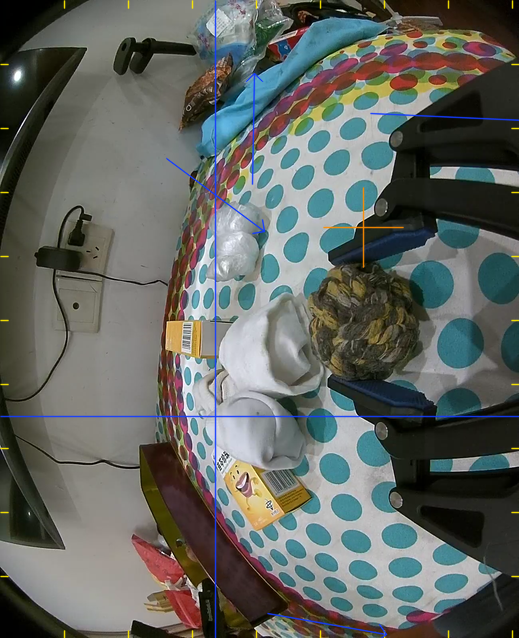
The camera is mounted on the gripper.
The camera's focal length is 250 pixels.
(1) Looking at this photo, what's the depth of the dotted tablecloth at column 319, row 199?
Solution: about 16.5 centimetres
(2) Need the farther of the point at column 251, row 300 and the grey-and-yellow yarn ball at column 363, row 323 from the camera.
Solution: the point at column 251, row 300
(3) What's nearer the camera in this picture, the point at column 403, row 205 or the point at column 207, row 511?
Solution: the point at column 403, row 205
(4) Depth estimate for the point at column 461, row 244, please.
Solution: about 9.3 centimetres
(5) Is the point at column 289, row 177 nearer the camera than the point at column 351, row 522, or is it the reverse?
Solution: the point at column 351, row 522
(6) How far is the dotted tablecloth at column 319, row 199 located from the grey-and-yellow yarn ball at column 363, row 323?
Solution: about 11.9 centimetres
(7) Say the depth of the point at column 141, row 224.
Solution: about 34.3 centimetres
